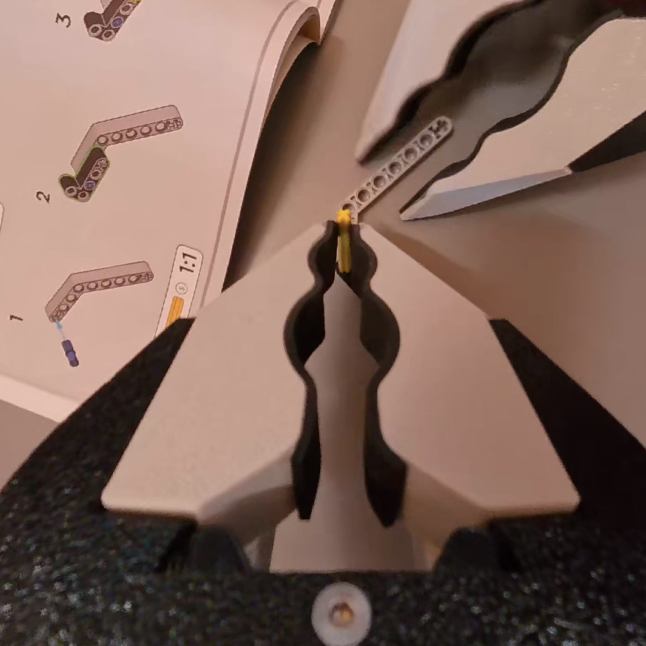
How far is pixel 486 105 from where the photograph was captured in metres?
0.18

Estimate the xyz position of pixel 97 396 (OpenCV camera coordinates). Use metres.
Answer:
(-0.037, 0.011, 0.083)

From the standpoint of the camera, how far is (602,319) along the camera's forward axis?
0.620ft

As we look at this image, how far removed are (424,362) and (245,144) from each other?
0.11m

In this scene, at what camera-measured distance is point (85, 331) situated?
0.20m

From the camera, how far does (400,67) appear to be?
14.8 centimetres

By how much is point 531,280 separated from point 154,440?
16.0 centimetres

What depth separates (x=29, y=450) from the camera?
8.04 inches

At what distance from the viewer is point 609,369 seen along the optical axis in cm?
19.0

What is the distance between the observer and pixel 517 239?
18.8cm

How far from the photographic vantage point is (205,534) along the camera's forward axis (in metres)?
0.06

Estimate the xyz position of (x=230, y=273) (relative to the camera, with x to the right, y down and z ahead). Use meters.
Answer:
(-0.036, -0.021, 0.195)

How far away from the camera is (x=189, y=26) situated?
150 mm

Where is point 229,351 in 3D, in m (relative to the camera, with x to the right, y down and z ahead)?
(-0.017, 0.005, 0.091)
